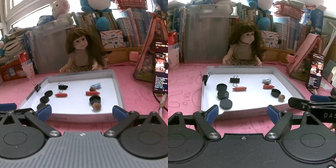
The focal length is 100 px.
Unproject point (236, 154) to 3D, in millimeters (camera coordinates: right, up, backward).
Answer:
(-8, -38, -43)

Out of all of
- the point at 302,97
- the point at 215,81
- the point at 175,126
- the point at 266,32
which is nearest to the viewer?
the point at 175,126

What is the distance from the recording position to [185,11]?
0.993 ft

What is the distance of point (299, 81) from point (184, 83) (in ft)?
1.65

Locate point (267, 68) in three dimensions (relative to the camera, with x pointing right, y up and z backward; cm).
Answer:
(7.3, 6.8, -44.9)

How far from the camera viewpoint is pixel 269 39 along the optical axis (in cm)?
53.3

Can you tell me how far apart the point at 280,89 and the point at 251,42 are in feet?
0.79

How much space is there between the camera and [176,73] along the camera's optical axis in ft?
1.09

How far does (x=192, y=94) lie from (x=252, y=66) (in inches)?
10.31

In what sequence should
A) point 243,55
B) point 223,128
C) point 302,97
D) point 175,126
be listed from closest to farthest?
point 175,126 < point 223,128 < point 302,97 < point 243,55

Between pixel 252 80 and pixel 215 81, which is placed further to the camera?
pixel 252 80

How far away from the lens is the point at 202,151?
0.04m

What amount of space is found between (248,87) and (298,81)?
0.891 feet

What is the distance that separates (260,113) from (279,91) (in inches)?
5.17

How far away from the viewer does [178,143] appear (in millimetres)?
41

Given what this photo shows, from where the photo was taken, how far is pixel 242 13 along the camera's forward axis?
0.45m

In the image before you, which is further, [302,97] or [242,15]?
[242,15]

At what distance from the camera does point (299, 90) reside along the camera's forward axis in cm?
39.4

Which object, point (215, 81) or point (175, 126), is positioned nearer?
point (175, 126)

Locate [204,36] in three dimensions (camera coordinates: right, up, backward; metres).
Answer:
(-0.235, 0.240, -0.412)

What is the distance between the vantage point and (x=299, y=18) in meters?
0.54

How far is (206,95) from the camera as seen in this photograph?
0.26 m

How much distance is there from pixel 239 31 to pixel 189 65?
0.28m
